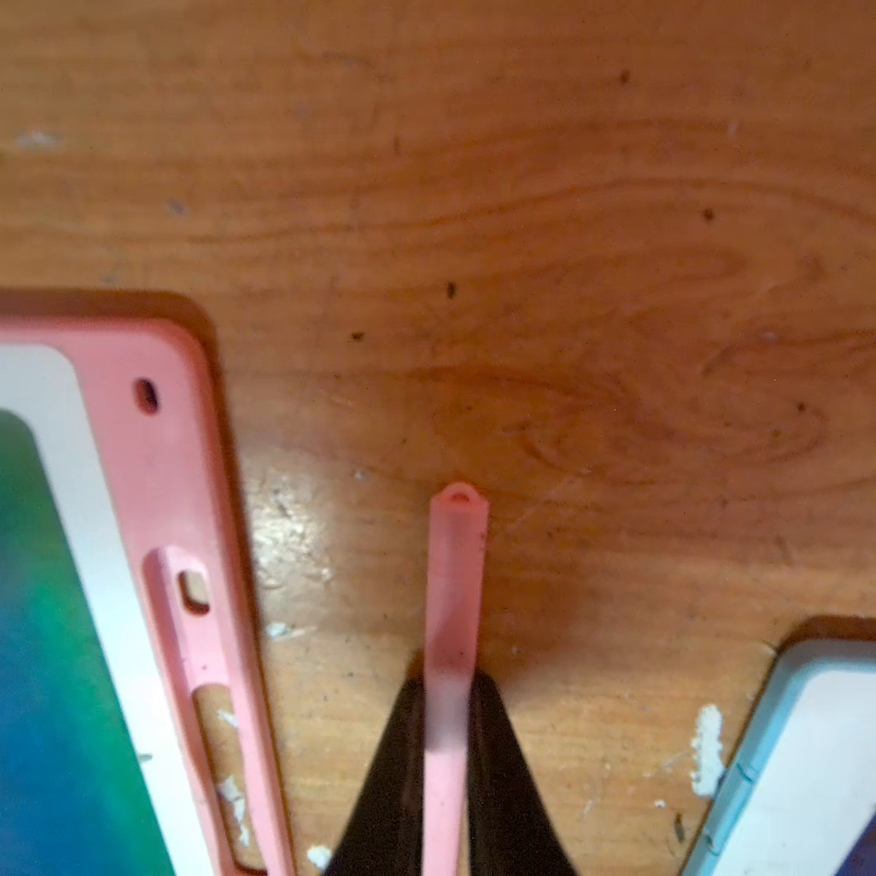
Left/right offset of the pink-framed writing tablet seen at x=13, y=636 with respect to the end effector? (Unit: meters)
0.078 meters to the left, roughly.
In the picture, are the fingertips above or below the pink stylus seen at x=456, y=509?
In the picture, the fingertips are below the pink stylus seen at x=456, y=509.
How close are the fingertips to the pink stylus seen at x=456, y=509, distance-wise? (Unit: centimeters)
Close to 4.3 centimeters.
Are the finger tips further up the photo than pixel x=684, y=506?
No.
